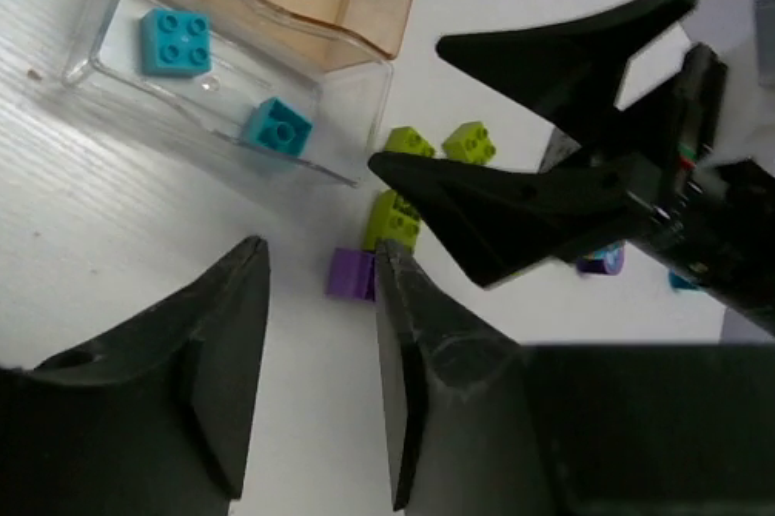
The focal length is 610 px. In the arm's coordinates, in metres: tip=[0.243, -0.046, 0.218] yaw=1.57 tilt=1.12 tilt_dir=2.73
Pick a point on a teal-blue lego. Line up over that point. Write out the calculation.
Teal-blue lego: at (174, 34)
Where the gripper would land: (73, 241)
Offset right in the image ~ 0.040 m
Offset up in the image ~ 0.111 m
Image right, in the arm's axes = (cos(yaw), sin(yaw)) = (cos(1.57), sin(1.57)) = (0.001, 1.000)
Image up, in the arm's axes = (-sin(yaw), cos(yaw)) = (-1.000, 0.001)
Move = offset right * image right + offset up * image up = 0.040 * (0.001, 1.000) + 0.111 * (-1.000, 0.001) = (-0.111, 0.040) m
New position = tip + move = (0.243, -0.046) + (-0.111, 0.040) = (0.132, -0.006) m
Length of the move = sqrt((-0.111)**2 + 0.040**2) = 0.118 m
Lined up already (within 0.02 m)? 0.118 >= 0.02, so no
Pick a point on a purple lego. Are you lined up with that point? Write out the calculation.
Purple lego: at (345, 281)
Where the gripper would land: (73, 241)
Offset right in the image ~ -0.021 m (measured in the arm's xy plane; from this camera angle, the point appears right of the landing spot)
Offset up in the image ~ -0.005 m
Image right, in the arm's axes = (cos(yaw), sin(yaw)) = (cos(1.57), sin(1.57)) = (0.001, 1.000)
Image up, in the arm's axes = (-sin(yaw), cos(yaw)) = (-1.000, 0.001)
Move = offset right * image right + offset up * image up = -0.021 * (0.001, 1.000) + (-0.005) * (-1.000, 0.001) = (0.005, -0.021) m
New position = tip + move = (0.243, -0.046) + (0.005, -0.021) = (0.248, -0.067) m
Length of the move = sqrt(0.005**2 + (-0.021)**2) = 0.022 m
Lined up (within 0.02 m)? 0.022 >= 0.02, so no
